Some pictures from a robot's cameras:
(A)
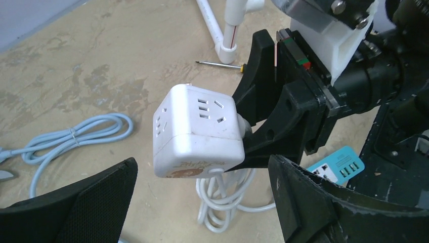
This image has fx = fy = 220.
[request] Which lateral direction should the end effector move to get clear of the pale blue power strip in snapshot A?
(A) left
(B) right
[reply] (A) left
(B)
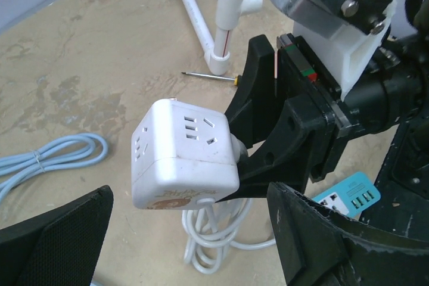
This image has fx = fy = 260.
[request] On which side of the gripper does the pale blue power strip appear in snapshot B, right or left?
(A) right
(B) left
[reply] (A) right
